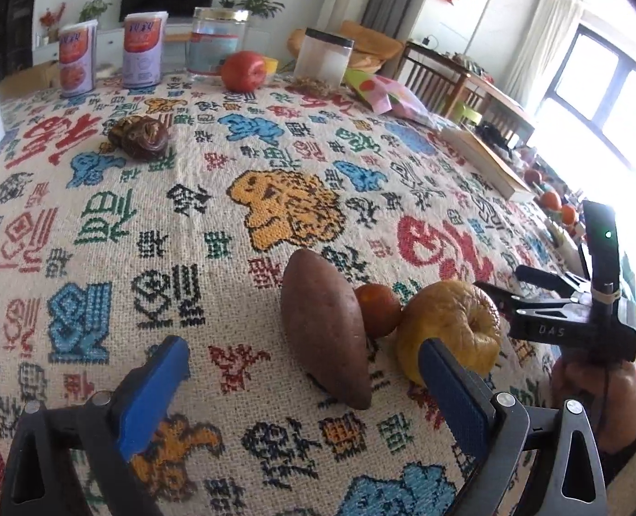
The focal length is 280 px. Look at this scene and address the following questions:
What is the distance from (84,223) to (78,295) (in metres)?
0.06

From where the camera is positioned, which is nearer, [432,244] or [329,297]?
[329,297]

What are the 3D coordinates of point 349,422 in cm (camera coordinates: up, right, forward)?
(-8.2, 1.7, 12.4)

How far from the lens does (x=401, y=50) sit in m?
1.74

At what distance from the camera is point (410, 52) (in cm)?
179.8

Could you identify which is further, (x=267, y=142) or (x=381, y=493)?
(x=267, y=142)

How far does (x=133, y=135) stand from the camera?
0.18m

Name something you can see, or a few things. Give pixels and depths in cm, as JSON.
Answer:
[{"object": "sweet potato", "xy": [325, 333], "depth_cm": 11.9}, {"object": "yellow pear", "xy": [453, 327], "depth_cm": 12.0}, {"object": "counter", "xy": [75, 239], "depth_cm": 13.4}, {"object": "small tomato", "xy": [377, 309], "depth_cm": 14.7}]

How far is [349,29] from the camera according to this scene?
179.6 cm

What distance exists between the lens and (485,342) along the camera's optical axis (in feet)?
0.39

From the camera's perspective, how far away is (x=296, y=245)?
190 millimetres

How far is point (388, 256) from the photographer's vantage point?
0.21m

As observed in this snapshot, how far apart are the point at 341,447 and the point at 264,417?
4.0 cm

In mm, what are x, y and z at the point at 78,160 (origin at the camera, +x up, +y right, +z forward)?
(90, -216, 176)

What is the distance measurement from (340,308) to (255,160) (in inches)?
6.80

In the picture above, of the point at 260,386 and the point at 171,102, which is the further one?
the point at 171,102

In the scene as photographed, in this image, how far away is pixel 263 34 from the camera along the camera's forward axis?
1.96 metres

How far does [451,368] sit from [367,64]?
191.6 centimetres
